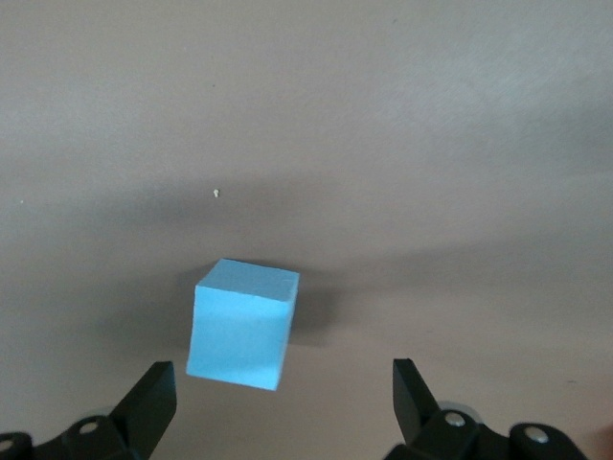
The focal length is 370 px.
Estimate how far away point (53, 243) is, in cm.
28.0
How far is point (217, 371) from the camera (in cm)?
22.9
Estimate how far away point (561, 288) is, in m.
0.266
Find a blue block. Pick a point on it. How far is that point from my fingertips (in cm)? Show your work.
Where the fingertips would meet: pixel (284, 366), depth ≈ 16.4 cm
Blue block: pixel (243, 323), depth ≈ 22.4 cm
Ahead = object depth − fingertip depth = 22.4 − 16.4 = 6.0 cm
Right of the fingertips ≈ -2.9 cm
Down from the fingertips ≈ -0.4 cm
Total distance = √(ahead² + right² + down²) = √(6.0² + (-2.9)² + (-0.4)²) = 6.7 cm
